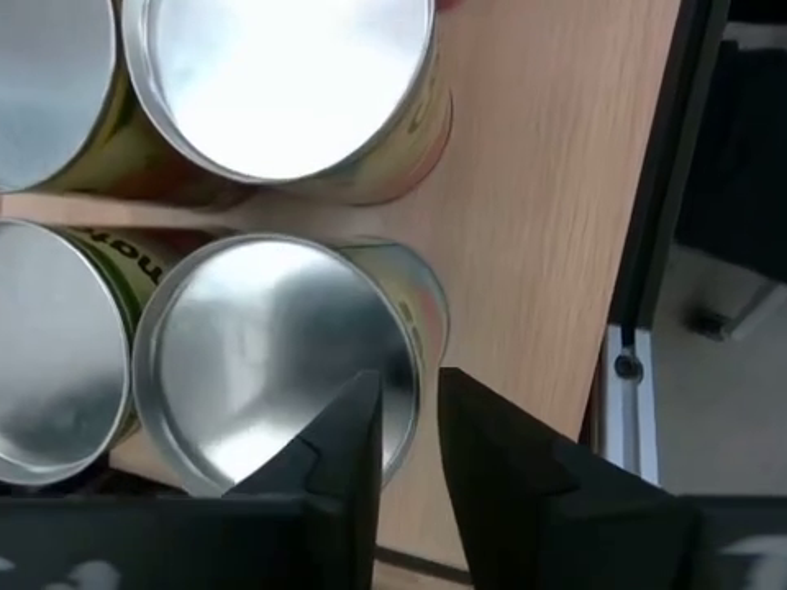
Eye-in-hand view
Q: What planar move lines the claw up with the can at 295,97, no forward motion?
A: 0.023 m to the left, 0.057 m up
Q: How far must the end effector move forward until its tips are level with the can at 295,97?
A: 0.017 m
